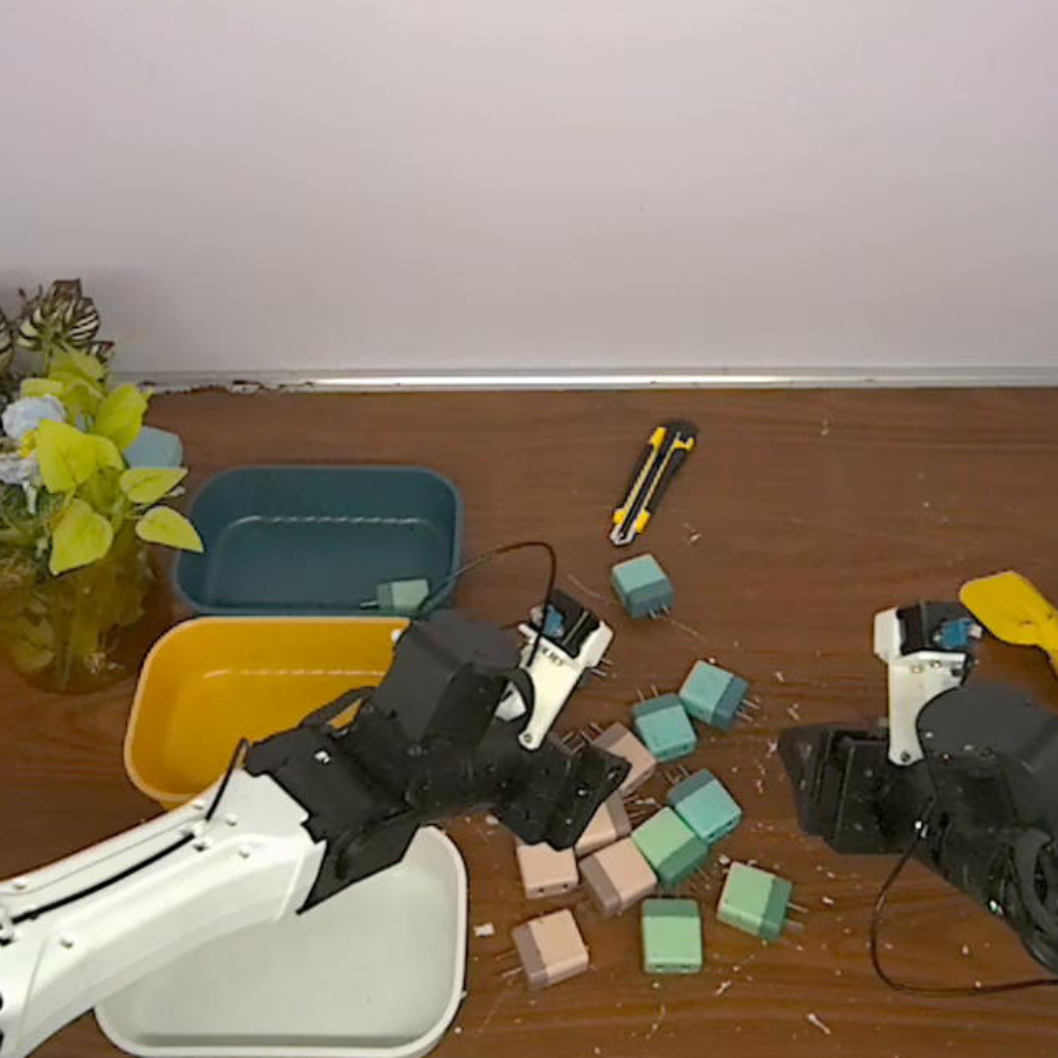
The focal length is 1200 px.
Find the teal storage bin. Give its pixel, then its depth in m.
(269, 537), 1.105 m
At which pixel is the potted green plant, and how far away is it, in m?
(15, 462), 0.826 m
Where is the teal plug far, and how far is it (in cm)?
(644, 585), 104.1 cm
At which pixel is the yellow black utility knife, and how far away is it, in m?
(667, 448), 1.156 m
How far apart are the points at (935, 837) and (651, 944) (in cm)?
29.3
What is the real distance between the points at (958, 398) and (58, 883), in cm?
101.0
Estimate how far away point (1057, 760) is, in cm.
54.4
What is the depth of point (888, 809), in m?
0.66
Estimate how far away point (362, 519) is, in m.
1.12
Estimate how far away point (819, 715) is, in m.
0.99
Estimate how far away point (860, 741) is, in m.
0.67
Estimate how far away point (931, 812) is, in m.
0.63
